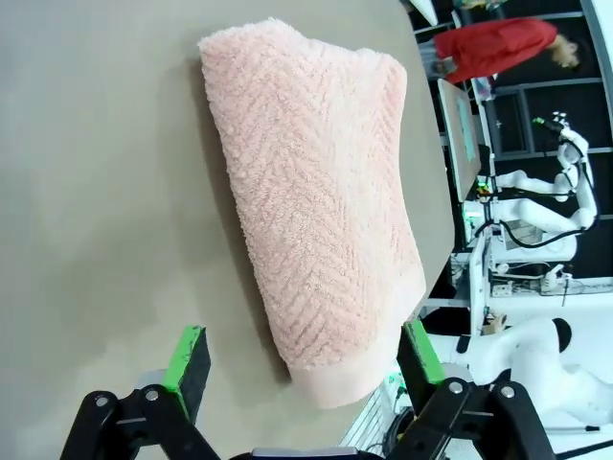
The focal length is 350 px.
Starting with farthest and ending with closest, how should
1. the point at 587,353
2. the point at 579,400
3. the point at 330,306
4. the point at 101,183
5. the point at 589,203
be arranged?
the point at 587,353, the point at 589,203, the point at 579,400, the point at 330,306, the point at 101,183

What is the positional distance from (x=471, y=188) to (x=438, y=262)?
60.98 inches

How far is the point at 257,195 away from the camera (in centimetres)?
19.8

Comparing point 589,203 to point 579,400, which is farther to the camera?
point 589,203

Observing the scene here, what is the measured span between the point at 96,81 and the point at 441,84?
5.292ft

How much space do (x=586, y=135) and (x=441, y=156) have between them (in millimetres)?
4050

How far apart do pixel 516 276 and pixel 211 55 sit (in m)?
4.217

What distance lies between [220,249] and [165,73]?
0.115 m

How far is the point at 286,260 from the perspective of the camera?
0.676ft

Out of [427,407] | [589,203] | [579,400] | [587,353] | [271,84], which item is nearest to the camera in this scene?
[427,407]

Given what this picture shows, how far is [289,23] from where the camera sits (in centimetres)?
28.9

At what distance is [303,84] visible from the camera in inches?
7.64

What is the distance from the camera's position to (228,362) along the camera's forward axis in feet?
0.691

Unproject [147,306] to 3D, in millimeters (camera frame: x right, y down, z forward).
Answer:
(-83, 37, 168)

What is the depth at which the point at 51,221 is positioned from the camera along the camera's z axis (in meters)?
0.128

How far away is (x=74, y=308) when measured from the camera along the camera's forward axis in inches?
5.28

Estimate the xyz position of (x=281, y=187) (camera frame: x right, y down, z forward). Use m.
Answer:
(-0.014, -0.028, 0.198)

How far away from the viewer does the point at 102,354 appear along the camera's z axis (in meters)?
0.143

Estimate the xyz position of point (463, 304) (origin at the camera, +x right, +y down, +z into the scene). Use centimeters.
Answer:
(93.3, 40.5, 188.6)

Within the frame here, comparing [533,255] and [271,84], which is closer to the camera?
[271,84]

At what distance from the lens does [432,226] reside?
2.073ft

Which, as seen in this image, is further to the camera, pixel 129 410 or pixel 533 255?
pixel 533 255

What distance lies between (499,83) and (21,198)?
4.567m
